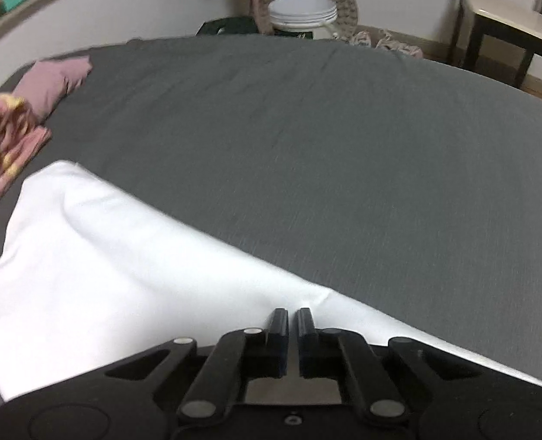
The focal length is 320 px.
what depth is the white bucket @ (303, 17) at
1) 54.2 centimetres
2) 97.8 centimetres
2)
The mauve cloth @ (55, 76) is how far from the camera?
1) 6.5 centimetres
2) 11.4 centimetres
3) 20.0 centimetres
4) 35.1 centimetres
4)
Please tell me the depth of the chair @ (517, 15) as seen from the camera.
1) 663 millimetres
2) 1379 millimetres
1)
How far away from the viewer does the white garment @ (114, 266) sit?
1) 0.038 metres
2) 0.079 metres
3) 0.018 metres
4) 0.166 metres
4)
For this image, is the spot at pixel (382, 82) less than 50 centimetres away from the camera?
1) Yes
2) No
1)
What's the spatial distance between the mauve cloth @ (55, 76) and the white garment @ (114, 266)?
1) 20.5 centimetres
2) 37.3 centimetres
2)
